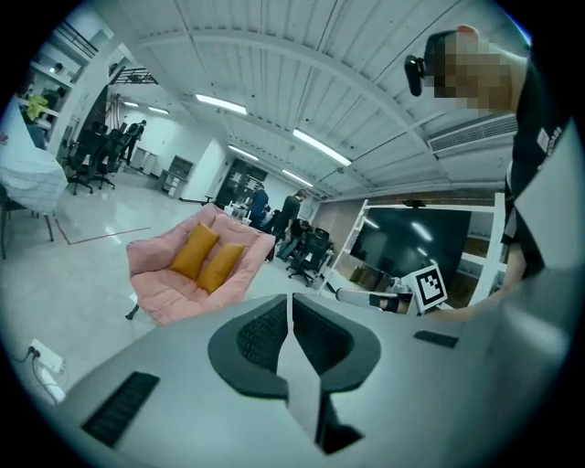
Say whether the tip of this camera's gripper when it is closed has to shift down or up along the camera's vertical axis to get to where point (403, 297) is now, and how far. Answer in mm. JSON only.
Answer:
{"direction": "down", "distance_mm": 59}

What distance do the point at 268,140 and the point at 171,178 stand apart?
323.7 cm

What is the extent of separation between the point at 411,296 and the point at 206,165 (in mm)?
5317

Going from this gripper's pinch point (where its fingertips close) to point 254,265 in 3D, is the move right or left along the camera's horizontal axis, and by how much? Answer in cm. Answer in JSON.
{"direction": "left", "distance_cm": 22.0}

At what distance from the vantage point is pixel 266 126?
2.789m

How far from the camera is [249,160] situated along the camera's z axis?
454.0 centimetres

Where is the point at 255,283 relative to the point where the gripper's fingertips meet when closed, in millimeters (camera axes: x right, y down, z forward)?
(-496, 710, 1698)

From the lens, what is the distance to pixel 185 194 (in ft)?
11.790

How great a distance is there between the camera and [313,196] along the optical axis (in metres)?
4.794

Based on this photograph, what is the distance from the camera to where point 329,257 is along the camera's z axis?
332.2 centimetres

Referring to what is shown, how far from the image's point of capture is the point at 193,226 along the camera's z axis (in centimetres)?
82.0

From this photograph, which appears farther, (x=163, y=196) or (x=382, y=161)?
(x=163, y=196)

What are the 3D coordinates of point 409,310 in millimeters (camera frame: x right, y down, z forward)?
(181, 125, 154)

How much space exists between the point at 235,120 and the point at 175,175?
2433 millimetres

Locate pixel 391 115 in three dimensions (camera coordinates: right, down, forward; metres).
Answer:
(1.181, -1.328, 1.116)

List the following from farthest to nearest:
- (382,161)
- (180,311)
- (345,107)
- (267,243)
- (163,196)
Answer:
1. (163,196)
2. (382,161)
3. (345,107)
4. (267,243)
5. (180,311)

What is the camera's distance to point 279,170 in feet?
15.348

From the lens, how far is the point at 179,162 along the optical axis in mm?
3471

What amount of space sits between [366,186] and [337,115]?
198.6 centimetres

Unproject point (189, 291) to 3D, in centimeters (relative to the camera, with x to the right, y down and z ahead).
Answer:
(-57.2, 35.4, 64.1)

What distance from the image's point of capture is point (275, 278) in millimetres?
2290

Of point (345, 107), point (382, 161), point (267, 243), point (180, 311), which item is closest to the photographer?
point (180, 311)

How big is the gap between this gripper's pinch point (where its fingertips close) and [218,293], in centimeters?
59.4

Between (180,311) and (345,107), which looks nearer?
(180,311)

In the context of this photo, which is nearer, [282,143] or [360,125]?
[360,125]

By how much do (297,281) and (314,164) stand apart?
337.1 cm

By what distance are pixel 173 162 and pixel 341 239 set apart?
5777mm
